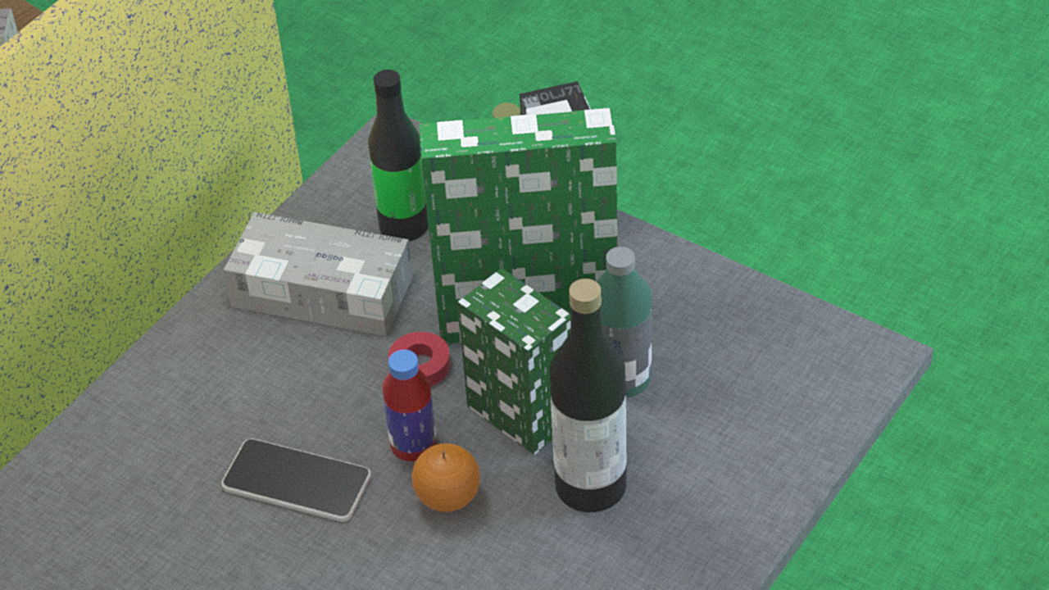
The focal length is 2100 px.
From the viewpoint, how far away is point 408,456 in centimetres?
226.2

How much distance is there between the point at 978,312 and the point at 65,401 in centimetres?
143.8

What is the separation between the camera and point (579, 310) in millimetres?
2018

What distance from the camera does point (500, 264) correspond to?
7.524 feet

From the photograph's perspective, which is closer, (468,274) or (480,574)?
(480,574)

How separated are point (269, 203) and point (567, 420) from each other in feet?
2.889

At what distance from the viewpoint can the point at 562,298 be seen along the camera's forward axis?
2.341 m

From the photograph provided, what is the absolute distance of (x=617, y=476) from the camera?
218.6cm

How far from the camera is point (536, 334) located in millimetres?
2156

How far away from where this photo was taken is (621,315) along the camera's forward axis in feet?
7.279

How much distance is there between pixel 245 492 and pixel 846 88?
1.744 meters

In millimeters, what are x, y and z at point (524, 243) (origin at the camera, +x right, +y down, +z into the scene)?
(0, -55, 2273)

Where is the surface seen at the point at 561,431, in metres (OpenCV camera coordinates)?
(0.038, 0.138, 2.131)

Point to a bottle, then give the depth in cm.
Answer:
[588,409], 208.8 cm

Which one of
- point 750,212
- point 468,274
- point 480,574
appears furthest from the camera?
point 750,212

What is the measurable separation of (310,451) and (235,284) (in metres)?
0.237

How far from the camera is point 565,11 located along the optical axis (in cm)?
382.3

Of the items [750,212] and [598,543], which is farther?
[750,212]
